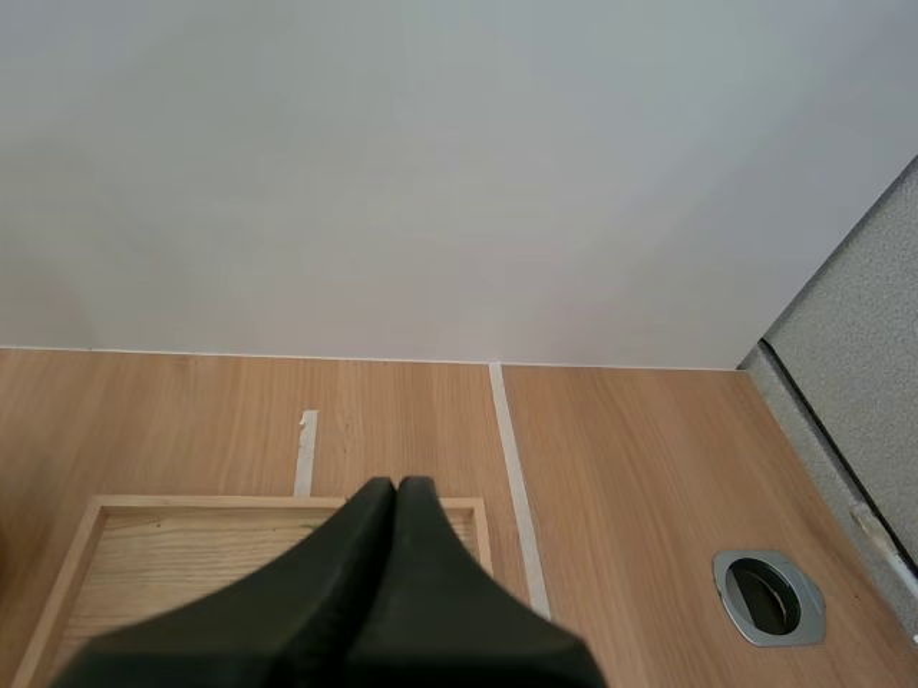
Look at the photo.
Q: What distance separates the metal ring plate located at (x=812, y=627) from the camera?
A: That's 15.4 inches.
